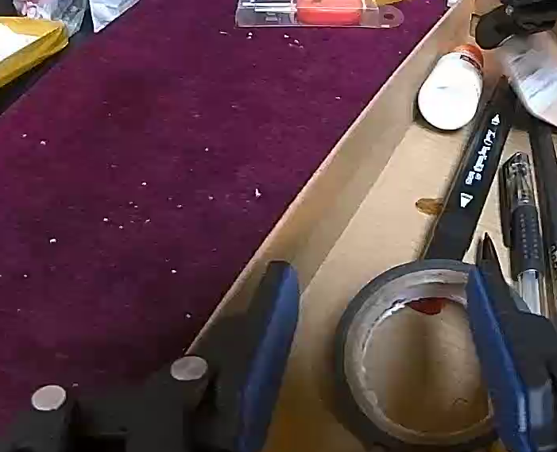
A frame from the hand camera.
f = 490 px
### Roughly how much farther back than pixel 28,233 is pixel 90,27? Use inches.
25.2 inches.

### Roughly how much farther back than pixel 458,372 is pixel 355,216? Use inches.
1.7 inches.

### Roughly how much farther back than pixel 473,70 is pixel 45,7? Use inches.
23.2 inches.

